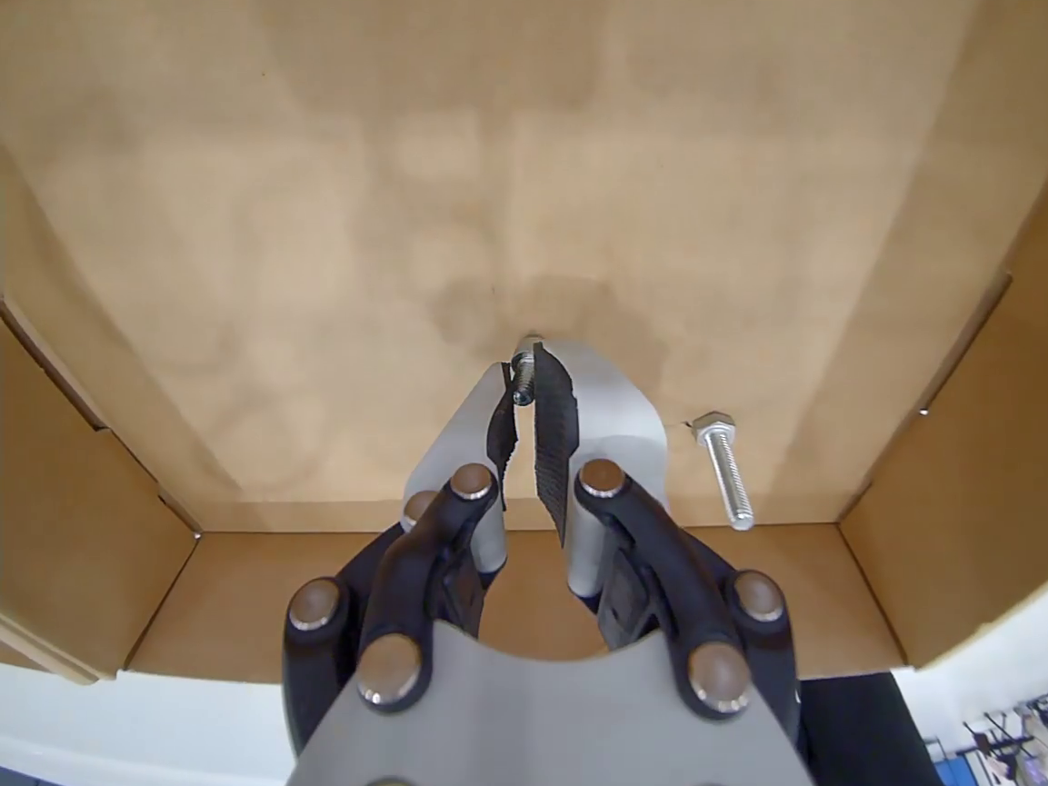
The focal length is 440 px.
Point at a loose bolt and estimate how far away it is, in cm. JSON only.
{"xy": [723, 469], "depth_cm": 14.1}
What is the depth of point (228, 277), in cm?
11.8
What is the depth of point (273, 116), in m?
0.093
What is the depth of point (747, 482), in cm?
17.6
